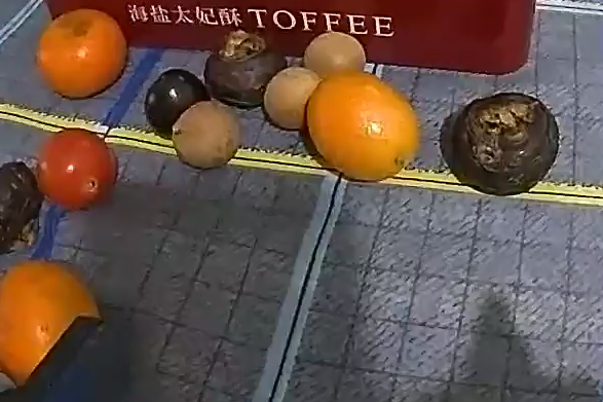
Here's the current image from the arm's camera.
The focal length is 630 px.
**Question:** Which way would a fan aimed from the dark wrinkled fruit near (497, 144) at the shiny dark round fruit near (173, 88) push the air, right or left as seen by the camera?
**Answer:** left

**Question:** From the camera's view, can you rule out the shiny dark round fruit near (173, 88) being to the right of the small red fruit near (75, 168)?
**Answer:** no

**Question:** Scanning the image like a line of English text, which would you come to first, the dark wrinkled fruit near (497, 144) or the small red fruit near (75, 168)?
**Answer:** the small red fruit

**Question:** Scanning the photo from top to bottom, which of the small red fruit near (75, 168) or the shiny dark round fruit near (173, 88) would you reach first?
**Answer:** the shiny dark round fruit

